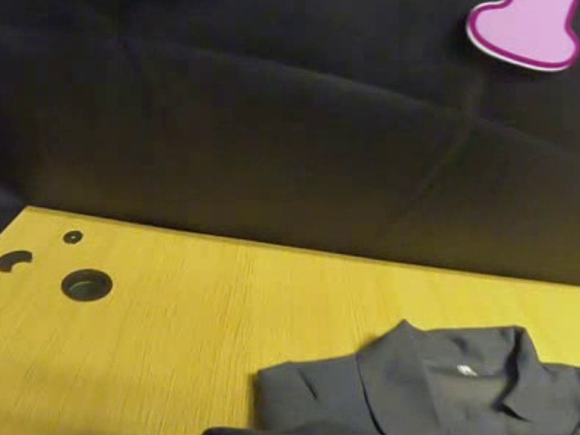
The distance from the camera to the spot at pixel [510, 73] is 376 mm.
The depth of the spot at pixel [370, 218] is 517 mm.
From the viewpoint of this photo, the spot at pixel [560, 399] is 389 mm away.
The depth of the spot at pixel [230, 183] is 485 mm.
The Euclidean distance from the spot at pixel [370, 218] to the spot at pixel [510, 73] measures 235 mm.
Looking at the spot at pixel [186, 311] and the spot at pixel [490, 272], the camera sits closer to the spot at pixel [186, 311].
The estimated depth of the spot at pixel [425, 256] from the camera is 559 mm.
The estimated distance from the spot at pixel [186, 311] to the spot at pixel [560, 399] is 398 mm.
